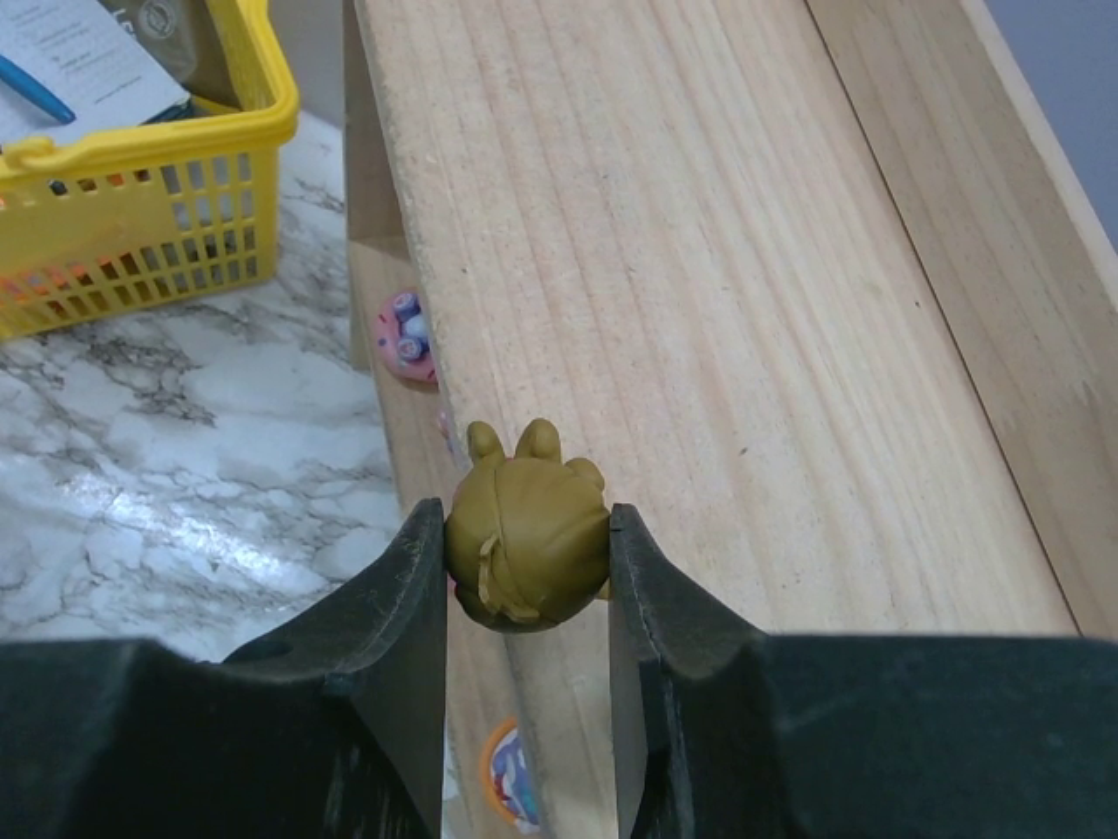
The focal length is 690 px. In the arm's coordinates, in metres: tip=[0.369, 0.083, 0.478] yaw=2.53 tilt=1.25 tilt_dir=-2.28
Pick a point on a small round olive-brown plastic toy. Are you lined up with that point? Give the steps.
Small round olive-brown plastic toy: pixel (530, 516)
Spot straight below the gripper: (535, 513)
Error right in the picture ≈ -0.005 m
Error up in the picture ≈ -0.005 m
Picture right, in the arm's axes = (cos(yaw), sin(yaw)) = (cos(2.53), sin(2.53)) = (-0.819, 0.574)
Picture up, in the arm's axes = (-sin(yaw), cos(yaw)) = (-0.574, -0.819)
Move = error right · picture right + error up · picture up = -0.005 · (-0.819, 0.574) + (-0.005) · (-0.574, -0.819) = (0.007, 0.001) m
Goal = tip + move = (0.369, 0.083) + (0.007, 0.001) = (0.376, 0.084) m
Length of the move = √(0.007² + 0.001²) = 0.007 m
Lined up (within 0.02 m)? 0.007 < 0.02, so yes
